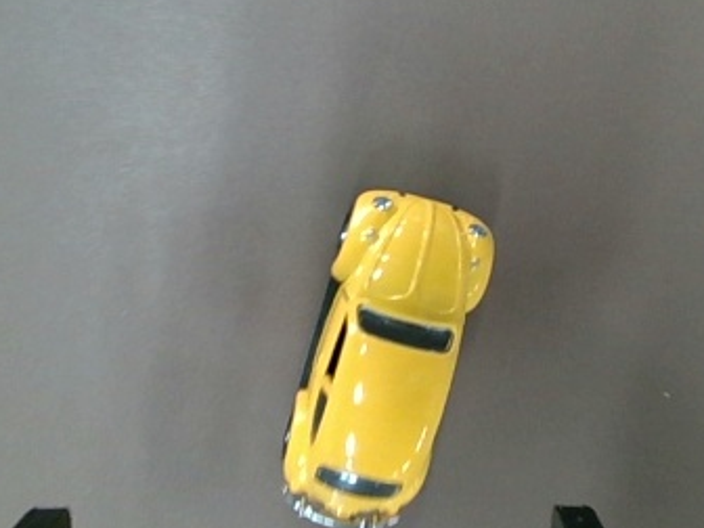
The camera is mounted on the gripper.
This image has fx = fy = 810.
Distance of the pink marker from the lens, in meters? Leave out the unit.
No pink marker in view.
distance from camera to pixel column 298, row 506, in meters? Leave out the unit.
0.273
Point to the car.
column 390, row 359
